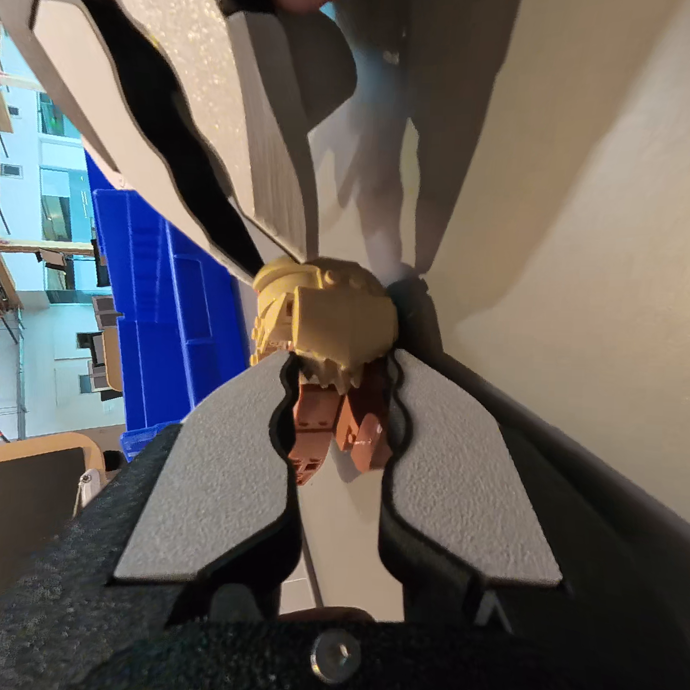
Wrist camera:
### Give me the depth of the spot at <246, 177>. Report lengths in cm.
10.7 centimeters

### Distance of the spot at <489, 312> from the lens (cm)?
11.3 centimeters

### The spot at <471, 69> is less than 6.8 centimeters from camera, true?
No

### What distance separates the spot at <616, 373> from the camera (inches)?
3.3 inches

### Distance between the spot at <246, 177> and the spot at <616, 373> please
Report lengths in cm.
9.9 centimeters

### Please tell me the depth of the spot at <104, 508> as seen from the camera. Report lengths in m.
0.069 meters

